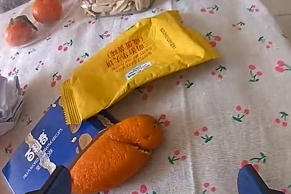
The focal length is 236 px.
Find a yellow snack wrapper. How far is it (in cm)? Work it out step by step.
Pixel: (136, 59)
Edges: (61, 97), (195, 30)
Size in the image = √((195 - 61)² + (97 - 30)²) = 150 px
Real size ≈ 12.7 cm
Depth = focal length · real size / size in the image = 236 · 12.7 / 150 = 20.0 cm
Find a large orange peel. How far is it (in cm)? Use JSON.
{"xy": [117, 155], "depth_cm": 15.1}
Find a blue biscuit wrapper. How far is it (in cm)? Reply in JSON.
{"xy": [49, 147], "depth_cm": 16.9}
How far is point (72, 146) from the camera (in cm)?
16.4
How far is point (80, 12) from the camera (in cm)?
26.2
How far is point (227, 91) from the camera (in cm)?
17.4
